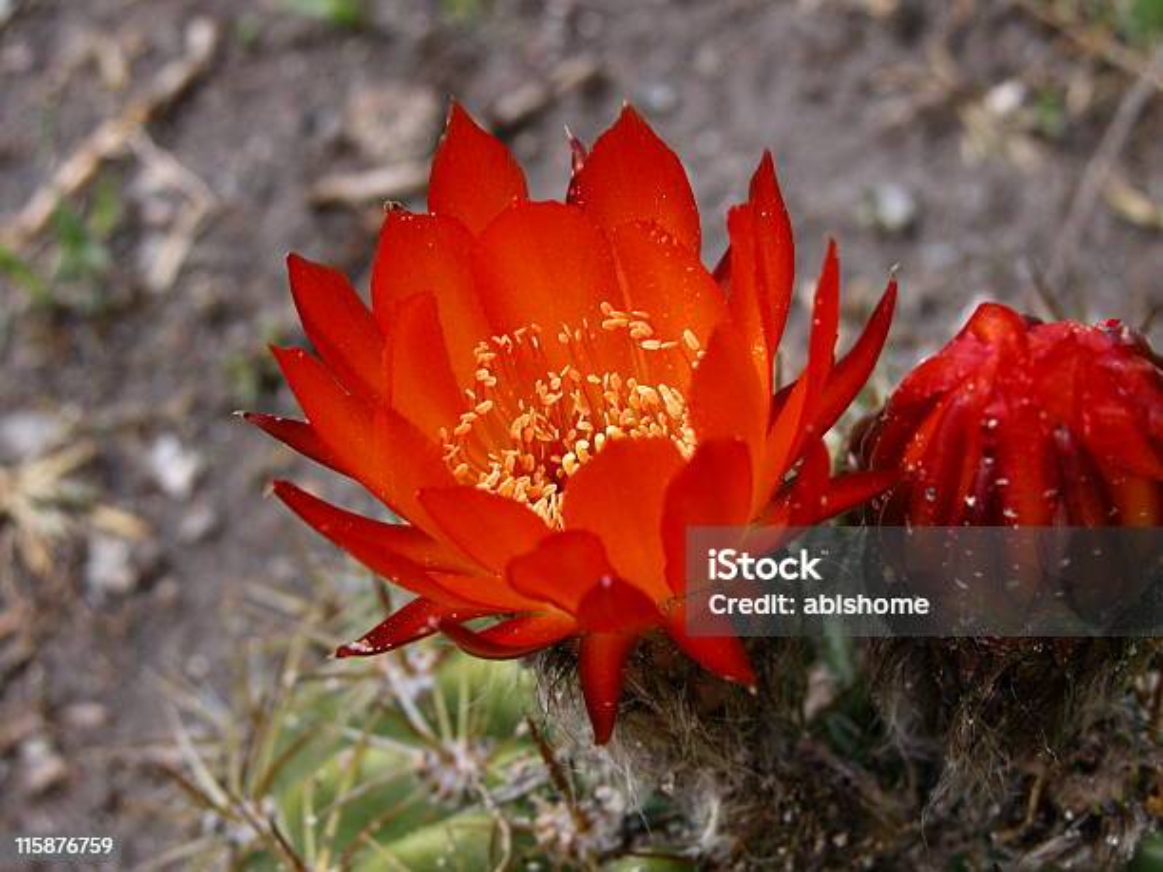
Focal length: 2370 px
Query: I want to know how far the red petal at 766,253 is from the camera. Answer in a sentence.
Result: In camera coordinates, the red petal at 766,253 has a depth of 244 millimetres.
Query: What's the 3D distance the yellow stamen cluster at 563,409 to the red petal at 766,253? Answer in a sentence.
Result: The distance from the yellow stamen cluster at 563,409 to the red petal at 766,253 is 43 millimetres.
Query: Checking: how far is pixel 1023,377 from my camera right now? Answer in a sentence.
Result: Relative to the camera, pixel 1023,377 sits at a depth of 236 millimetres.
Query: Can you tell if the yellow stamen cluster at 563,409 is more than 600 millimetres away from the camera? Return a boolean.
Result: false
